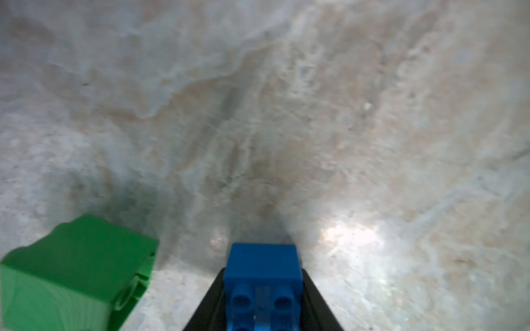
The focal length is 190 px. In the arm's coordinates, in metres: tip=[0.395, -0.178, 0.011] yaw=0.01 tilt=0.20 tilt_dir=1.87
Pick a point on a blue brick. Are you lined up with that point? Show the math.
Blue brick: pixel (263, 275)
Going straight down, the gripper lands at: (261, 273)
Error right in the image ≈ 0.001 m
Error up in the image ≈ 0.016 m
Image right, in the arm's axes = (cos(yaw), sin(yaw)) = (cos(0.01), sin(0.01)) = (1.000, 0.010)
Image up, in the arm's axes = (-sin(yaw), cos(yaw)) = (-0.010, 1.000)
Move = error right × image right + error up × image up = 0.001 × (1.000, 0.010) + 0.016 × (-0.010, 1.000) = (0.001, 0.016) m
Goal = tip + move = (0.395, -0.178) + (0.001, 0.016) = (0.396, -0.162) m
Distance to move = √(0.001² + 0.016²) = 0.016 m
Lined up (within 0.02 m)? 0.016 < 0.02, so yes
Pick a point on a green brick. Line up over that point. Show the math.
Green brick: pixel (77, 271)
Going straight down, the gripper lands at: (261, 273)
Error right in the image ≈ -0.071 m
Error up in the image ≈ 0.020 m
Image right, in the arm's axes = (cos(yaw), sin(yaw)) = (cos(0.01), sin(0.01)) = (1.000, 0.010)
Image up, in the arm's axes = (-sin(yaw), cos(yaw)) = (-0.010, 1.000)
Move = error right × image right + error up × image up = -0.071 × (1.000, 0.010) + 0.020 × (-0.010, 1.000) = (-0.071, 0.019) m
Goal = tip + move = (0.395, -0.178) + (-0.071, 0.019) = (0.324, -0.159) m
Distance to move = √((-0.071)² + 0.019²) = 0.073 m
Lined up before moving (within 0.02 m)? 0.073 ≥ 0.02, so no
